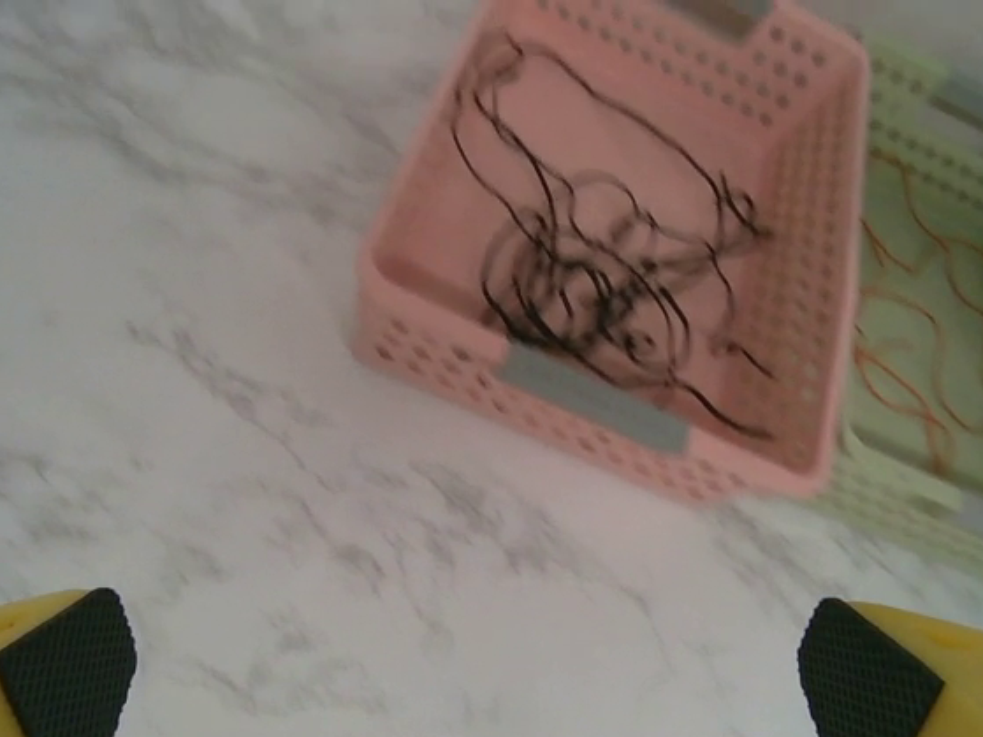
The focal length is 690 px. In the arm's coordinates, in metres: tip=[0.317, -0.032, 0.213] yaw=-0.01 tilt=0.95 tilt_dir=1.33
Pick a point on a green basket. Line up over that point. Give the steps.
Green basket: at (966, 514)
Going straight down, the gripper lands at: (315, 685)
Offset right in the picture ≈ 0.267 m
Offset up in the picture ≈ 0.073 m
Picture right, in the arm's axes = (cos(yaw), sin(yaw)) = (cos(-0.01), sin(-0.01)) = (1.000, -0.010)
Picture up, in the arm's axes = (-sin(yaw), cos(yaw)) = (0.010, 1.000)
Move = offset right × picture right + offset up × picture up = 0.267 × (1.000, -0.010) + 0.073 × (0.010, 1.000) = (0.268, 0.070) m
Goal = tip + move = (0.317, -0.032) + (0.268, 0.070) = (0.585, 0.038) m
Distance to move = √(0.268² + 0.070²) = 0.277 m
Lined up already (within 0.02 m)? 0.277 ≥ 0.02, so no
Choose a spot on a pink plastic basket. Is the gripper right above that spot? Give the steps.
Pink plastic basket: at (758, 92)
Going straight down, the gripper lands at: (315, 685)
Offset right in the picture ≈ 0.233 m
Offset up in the picture ≈ 0.346 m
Picture right, in the arm's axes = (cos(yaw), sin(yaw)) = (cos(-0.01), sin(-0.01)) = (1.000, -0.010)
Picture up, in the arm's axes = (-sin(yaw), cos(yaw)) = (0.010, 1.000)
Move = offset right × picture right + offset up × picture up = 0.233 × (1.000, -0.010) + 0.346 × (0.010, 1.000) = (0.236, 0.344) m
Goal = tip + move = (0.317, -0.032) + (0.236, 0.344) = (0.553, 0.312) m
Distance to move = √(0.236² + 0.344²) = 0.417 m
Lined up (within 0.02 m)? 0.417 ≥ 0.02, so no
